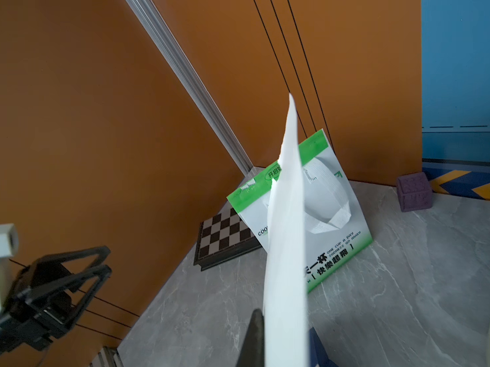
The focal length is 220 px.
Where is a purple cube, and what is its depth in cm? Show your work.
Pixel: (414, 186)
Endpoints: (411, 174), (417, 209)
Size in pixels = sqrt((417 - 411)**2 + (209 - 174)**2) = 36 px
Real size ~ 7.3 cm
Distance from the camera = focal length * real size / size in pixels = 220 * 7.3 / 36 = 44.6 cm
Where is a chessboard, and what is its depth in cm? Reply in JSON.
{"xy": [226, 240], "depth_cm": 65.6}
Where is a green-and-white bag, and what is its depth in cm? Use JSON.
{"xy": [328, 226], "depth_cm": 39.9}
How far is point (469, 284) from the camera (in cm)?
37.6
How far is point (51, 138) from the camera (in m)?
0.519
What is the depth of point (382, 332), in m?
0.388
